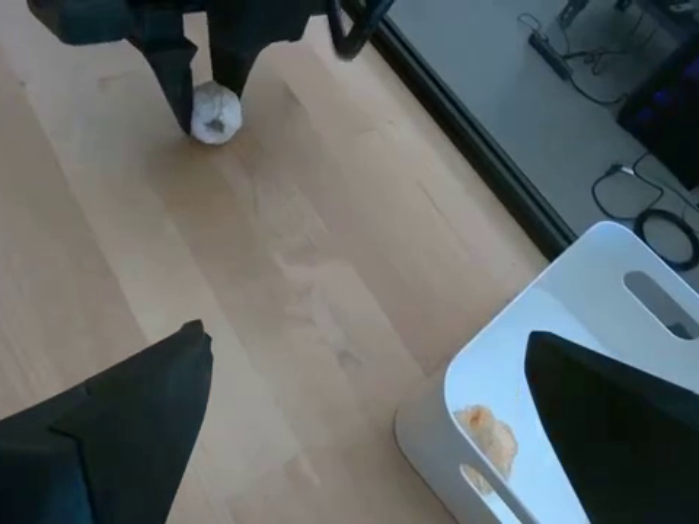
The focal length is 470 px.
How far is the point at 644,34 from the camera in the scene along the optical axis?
2456 mm

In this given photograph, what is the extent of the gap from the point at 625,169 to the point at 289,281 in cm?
207.1

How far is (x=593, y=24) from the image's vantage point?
2.543m

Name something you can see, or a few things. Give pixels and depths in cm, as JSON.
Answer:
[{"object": "white basket", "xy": [594, 306], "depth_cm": 34.5}]

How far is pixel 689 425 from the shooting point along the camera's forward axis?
0.067 metres

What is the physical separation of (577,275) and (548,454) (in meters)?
0.123

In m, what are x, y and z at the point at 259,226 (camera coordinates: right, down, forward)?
(-0.061, -0.024, 0.321)

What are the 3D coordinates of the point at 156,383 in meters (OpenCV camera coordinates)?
(-0.031, 0.020, 0.075)

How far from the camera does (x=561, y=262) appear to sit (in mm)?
321

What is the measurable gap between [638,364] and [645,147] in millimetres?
2156

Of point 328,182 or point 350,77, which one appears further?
point 350,77

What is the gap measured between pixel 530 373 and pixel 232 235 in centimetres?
24.0

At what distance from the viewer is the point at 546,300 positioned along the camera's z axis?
36.2cm

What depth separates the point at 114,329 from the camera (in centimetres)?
25.9

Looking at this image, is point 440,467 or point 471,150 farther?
point 471,150

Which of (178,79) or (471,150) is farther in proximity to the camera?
(471,150)

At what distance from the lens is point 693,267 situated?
5.899 feet

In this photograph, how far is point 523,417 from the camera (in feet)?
1.020
